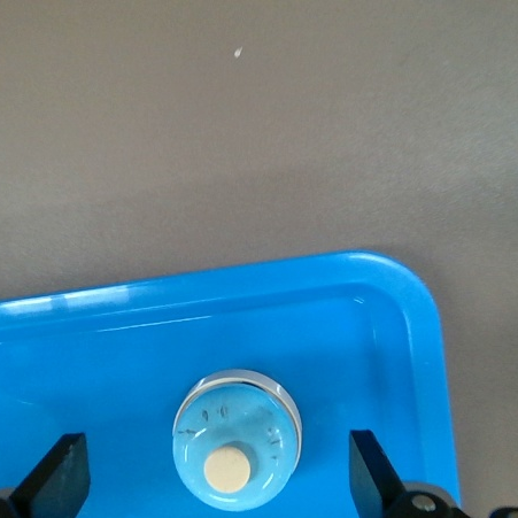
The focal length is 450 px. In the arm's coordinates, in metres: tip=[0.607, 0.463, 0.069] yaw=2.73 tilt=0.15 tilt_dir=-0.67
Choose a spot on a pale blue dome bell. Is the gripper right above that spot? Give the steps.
Pale blue dome bell: at (238, 419)
Spot straight below the gripper: (233, 405)
Offset right in the picture ≈ 0.002 m
Offset up in the picture ≈ -0.005 m
Picture right, in the arm's axes = (cos(yaw), sin(yaw)) = (cos(2.73), sin(2.73)) = (-0.916, 0.400)
Picture up, in the arm's axes = (-sin(yaw), cos(yaw)) = (-0.400, -0.916)
Move = offset right × picture right + offset up × picture up = 0.002 × (-0.916, 0.400) + (-0.005) × (-0.400, -0.916) = (0.000, 0.005) m
New position = tip + move = (0.607, 0.463) + (0.000, 0.005) = (0.607, 0.468) m
Length of the move = √(0.000² + 0.005²) = 0.005 m
Lined up (within 0.02 m)? 0.005 < 0.02, so yes
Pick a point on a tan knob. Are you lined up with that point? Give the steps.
Tan knob: at (227, 464)
Spot straight below the gripper: (233, 405)
Offset right in the picture ≈ 0.000 m
Offset up in the picture ≈ -0.022 m
Picture right, in the arm's axes = (cos(yaw), sin(yaw)) = (cos(2.73), sin(2.73)) = (-0.916, 0.400)
Picture up, in the arm's axes = (-sin(yaw), cos(yaw)) = (-0.400, -0.916)
Move = offset right × picture right + offset up × picture up = 0.000 × (-0.916, 0.400) + (-0.022) × (-0.400, -0.916) = (0.009, 0.020) m
New position = tip + move = (0.607, 0.463) + (0.009, 0.020) = (0.616, 0.483) m
Length of the move = √(0.009² + 0.020²) = 0.022 m
Lined up (within 0.02 m)? 0.022 ≥ 0.02, so no
